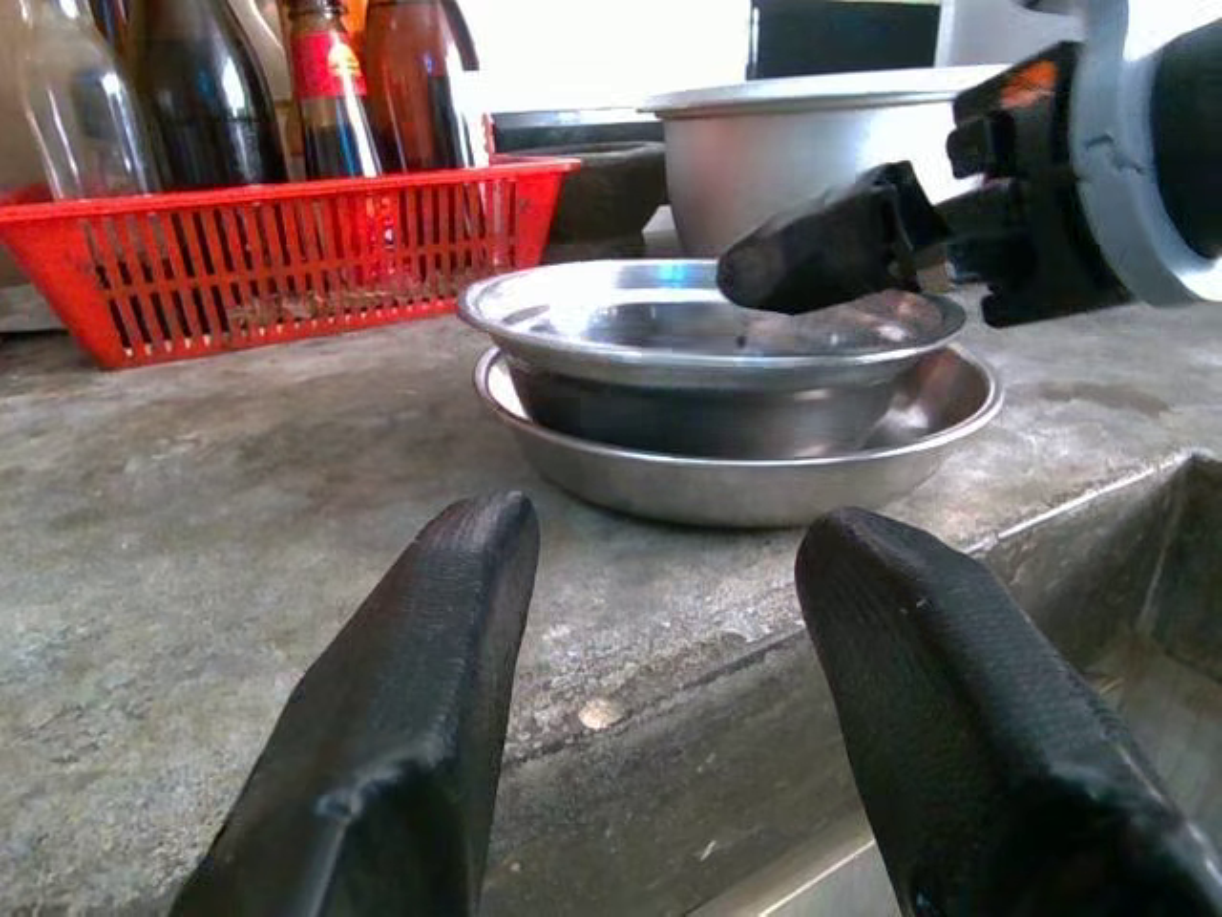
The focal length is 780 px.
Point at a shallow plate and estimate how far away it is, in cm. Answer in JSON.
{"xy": [625, 323], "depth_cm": 29.7}
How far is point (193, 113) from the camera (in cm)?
39.3
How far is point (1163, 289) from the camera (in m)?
0.16
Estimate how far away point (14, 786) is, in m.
0.14
